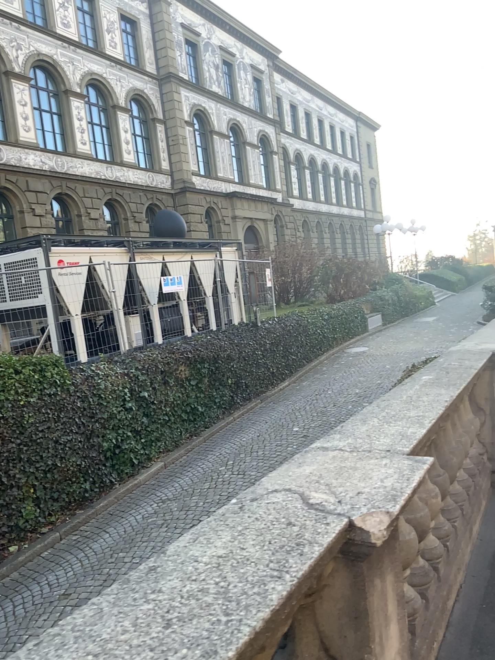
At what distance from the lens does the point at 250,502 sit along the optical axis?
1373mm

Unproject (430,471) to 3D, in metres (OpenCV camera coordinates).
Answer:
(0.97, 0.79, 2.88)

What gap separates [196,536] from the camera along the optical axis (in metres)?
1.22

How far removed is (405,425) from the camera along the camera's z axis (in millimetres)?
2053

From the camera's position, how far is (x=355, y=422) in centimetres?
210

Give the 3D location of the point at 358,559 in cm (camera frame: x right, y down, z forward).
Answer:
(29, 61, 141)

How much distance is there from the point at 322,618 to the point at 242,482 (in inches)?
16.3

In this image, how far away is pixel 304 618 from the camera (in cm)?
148

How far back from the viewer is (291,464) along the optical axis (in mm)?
1670

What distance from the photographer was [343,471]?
5.14 ft

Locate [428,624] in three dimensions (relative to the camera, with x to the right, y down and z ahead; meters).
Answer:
(0.76, 1.26, 2.28)

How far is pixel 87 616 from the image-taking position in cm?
95

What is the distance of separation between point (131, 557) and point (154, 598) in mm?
229

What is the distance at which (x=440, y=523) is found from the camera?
2.87 m
